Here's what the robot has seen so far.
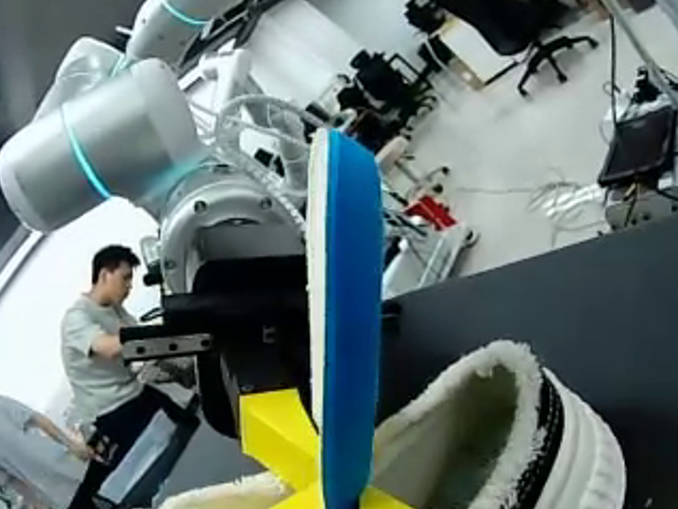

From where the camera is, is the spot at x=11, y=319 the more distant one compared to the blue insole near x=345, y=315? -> yep
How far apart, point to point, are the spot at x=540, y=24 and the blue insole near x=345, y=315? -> ~11.2 feet
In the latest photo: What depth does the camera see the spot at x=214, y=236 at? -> ~0.8 feet
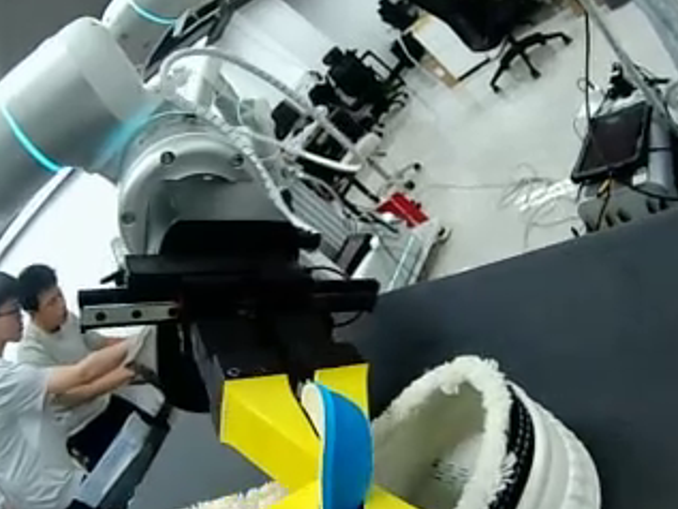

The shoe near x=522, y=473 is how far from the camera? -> ~0.3 feet
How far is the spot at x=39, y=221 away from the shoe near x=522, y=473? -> ~15.7 feet
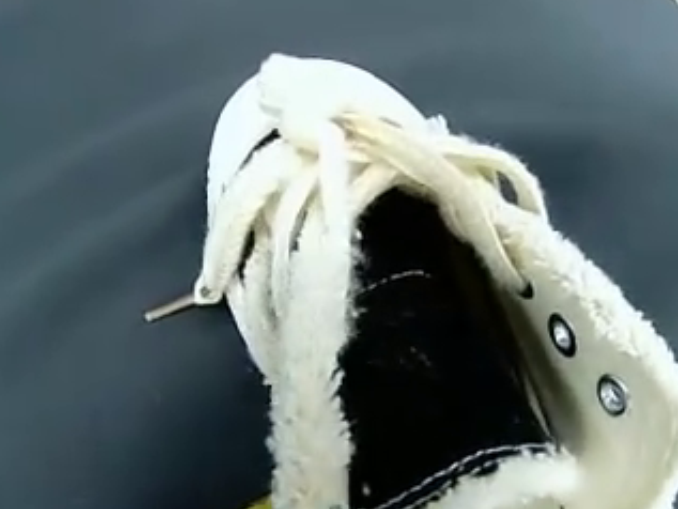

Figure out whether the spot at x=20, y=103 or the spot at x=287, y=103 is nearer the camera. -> the spot at x=287, y=103
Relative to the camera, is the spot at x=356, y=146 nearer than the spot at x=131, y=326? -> yep
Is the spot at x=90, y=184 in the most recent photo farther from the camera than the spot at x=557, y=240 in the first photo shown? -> nope
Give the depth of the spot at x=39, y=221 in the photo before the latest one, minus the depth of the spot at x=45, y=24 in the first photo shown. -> 4.0 feet
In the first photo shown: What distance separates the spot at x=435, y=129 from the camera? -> ~13.6 feet
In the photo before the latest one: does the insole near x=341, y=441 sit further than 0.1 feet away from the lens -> yep
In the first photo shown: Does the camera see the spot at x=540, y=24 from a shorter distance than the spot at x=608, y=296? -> nope
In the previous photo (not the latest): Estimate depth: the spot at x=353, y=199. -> ~8.0 feet
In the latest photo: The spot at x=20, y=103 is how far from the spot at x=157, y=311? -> ~0.6 feet
